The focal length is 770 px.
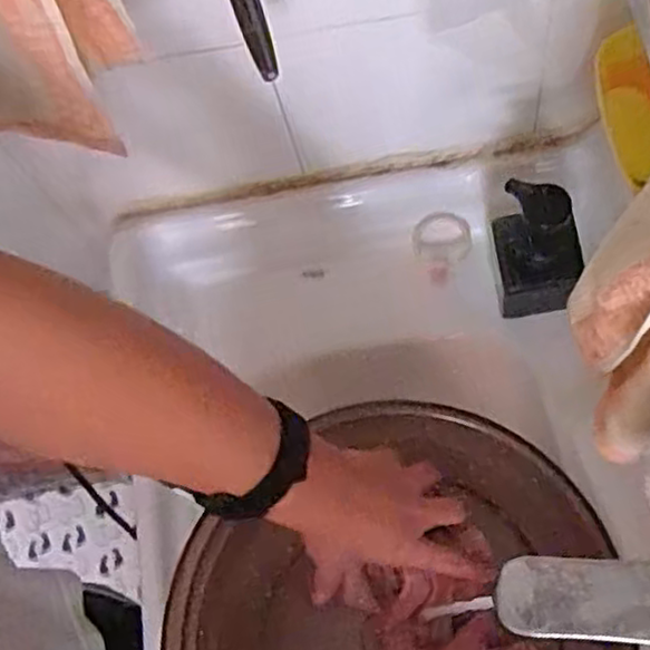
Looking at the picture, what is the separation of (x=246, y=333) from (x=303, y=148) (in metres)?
0.168

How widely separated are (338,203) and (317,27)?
16.9cm

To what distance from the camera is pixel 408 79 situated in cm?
59.2

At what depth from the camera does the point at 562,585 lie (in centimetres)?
36.3

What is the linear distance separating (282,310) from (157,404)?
31.9 centimetres

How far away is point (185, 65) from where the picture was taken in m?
0.561

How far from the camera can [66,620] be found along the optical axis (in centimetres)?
59.4

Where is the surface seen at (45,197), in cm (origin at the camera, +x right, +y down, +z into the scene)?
(-21.8, -9.9, 67.6)

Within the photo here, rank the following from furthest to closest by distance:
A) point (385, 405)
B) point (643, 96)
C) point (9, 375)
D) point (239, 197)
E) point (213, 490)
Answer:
point (239, 197) > point (385, 405) > point (643, 96) > point (213, 490) > point (9, 375)

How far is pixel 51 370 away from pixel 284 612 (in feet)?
1.128

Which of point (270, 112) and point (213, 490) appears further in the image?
point (270, 112)

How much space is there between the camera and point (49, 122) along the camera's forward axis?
46.7cm

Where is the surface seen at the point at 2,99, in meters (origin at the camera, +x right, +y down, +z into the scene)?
(-0.163, -0.116, 0.447)

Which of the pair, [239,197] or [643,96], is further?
[239,197]

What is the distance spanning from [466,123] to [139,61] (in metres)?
0.250

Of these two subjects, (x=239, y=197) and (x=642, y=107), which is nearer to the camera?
(x=642, y=107)

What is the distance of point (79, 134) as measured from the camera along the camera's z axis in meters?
0.473

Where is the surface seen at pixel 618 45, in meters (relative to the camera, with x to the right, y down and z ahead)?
(0.199, -0.188, 0.512)

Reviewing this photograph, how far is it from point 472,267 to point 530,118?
0.429 ft

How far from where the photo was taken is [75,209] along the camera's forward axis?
2.255 ft

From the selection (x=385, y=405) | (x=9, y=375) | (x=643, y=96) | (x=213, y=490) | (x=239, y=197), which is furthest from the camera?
(x=239, y=197)

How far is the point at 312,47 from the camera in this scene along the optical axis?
0.557 metres

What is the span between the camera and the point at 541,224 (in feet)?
1.797
